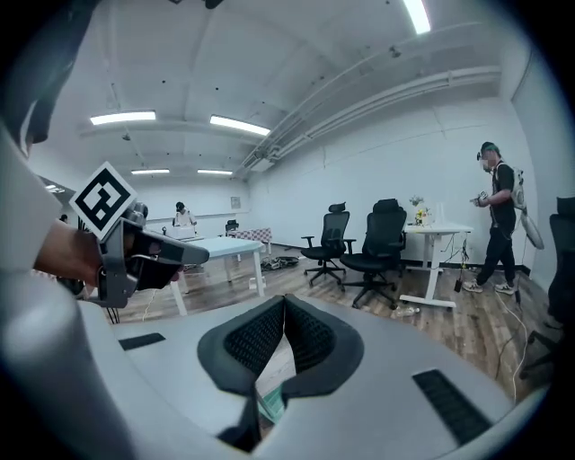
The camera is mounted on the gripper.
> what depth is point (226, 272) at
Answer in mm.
2139 mm
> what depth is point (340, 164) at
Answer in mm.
2730 mm
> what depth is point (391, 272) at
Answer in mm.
1729 mm
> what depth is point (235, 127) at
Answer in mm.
2180 mm
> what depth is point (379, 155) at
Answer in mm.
2055 mm
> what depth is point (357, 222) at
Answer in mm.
2592 mm
